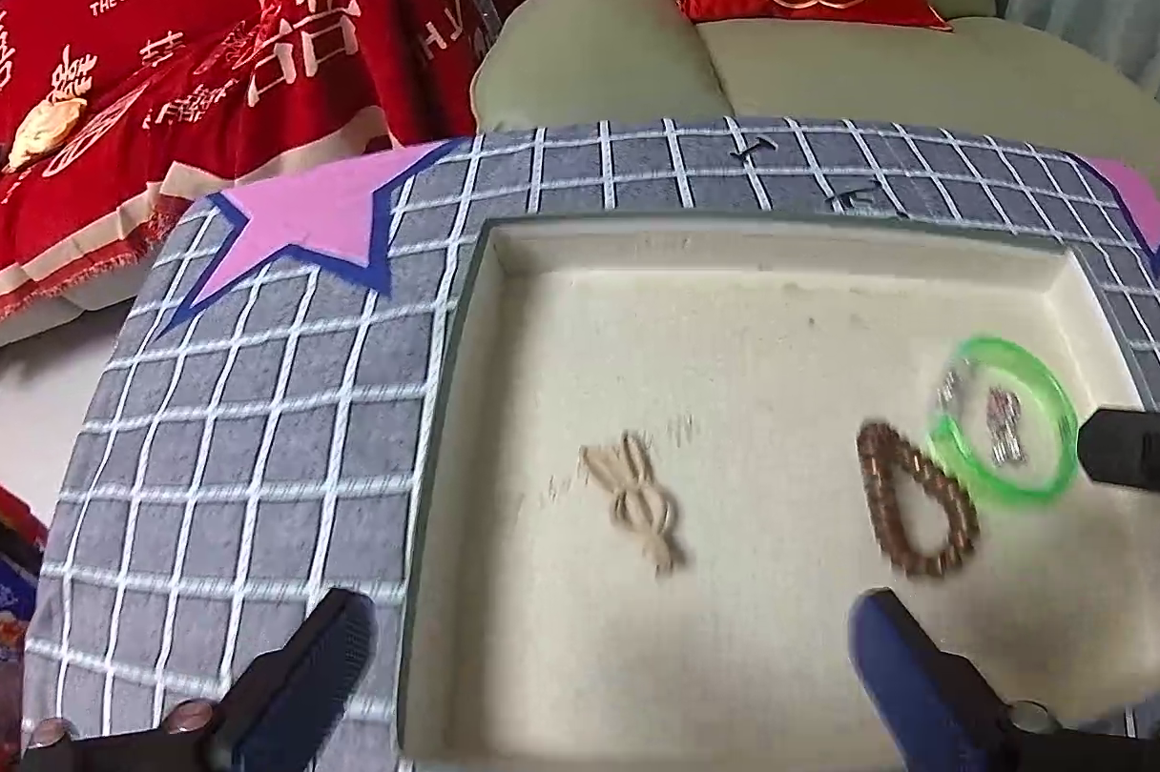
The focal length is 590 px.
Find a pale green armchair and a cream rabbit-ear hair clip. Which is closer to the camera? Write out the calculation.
Pale green armchair: at (602, 46), depth ≈ 50.9 cm
Cream rabbit-ear hair clip: at (639, 506), depth ≈ 20.1 cm
Comparison: 20.1 < 50.9
Closer to the camera: cream rabbit-ear hair clip
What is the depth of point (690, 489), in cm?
20.5
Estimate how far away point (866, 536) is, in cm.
19.2
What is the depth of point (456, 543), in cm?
19.1
